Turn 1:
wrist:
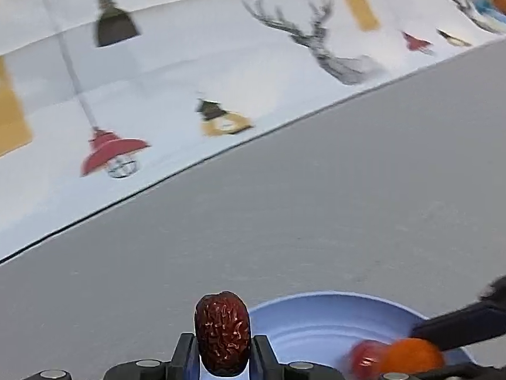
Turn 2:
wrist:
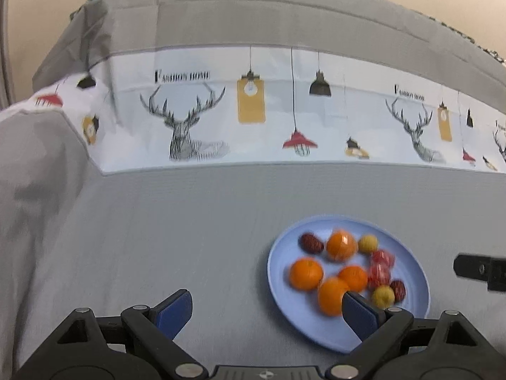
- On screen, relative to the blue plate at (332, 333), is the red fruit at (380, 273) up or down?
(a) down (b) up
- (b) up
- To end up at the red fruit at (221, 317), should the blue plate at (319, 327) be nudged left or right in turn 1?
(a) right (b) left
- (b) left
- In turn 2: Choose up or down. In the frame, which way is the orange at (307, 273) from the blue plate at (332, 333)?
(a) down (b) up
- (b) up
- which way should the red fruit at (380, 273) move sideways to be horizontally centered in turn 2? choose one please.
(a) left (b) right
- (a) left
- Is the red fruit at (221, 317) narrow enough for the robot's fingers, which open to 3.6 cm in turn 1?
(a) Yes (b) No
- (a) Yes
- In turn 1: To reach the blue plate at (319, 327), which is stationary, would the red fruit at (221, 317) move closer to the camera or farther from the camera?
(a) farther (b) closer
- (a) farther
